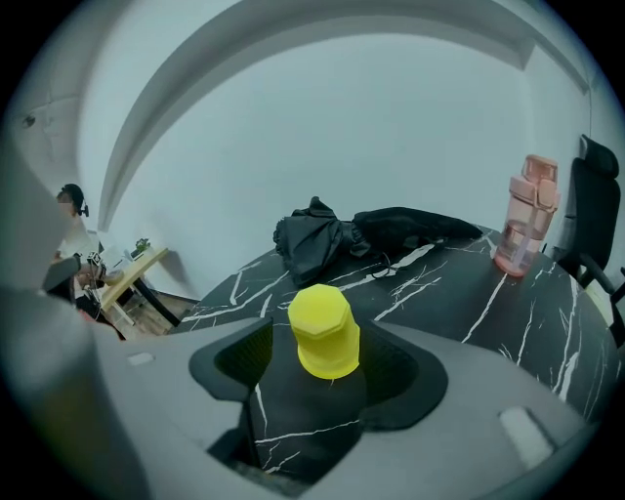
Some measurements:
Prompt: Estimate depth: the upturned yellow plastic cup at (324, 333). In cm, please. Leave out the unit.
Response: 10.2

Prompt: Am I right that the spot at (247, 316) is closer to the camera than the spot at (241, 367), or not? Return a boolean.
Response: False

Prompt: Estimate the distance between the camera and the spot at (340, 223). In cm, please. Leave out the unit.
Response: 26.4

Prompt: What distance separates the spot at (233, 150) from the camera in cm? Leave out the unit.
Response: 45.4

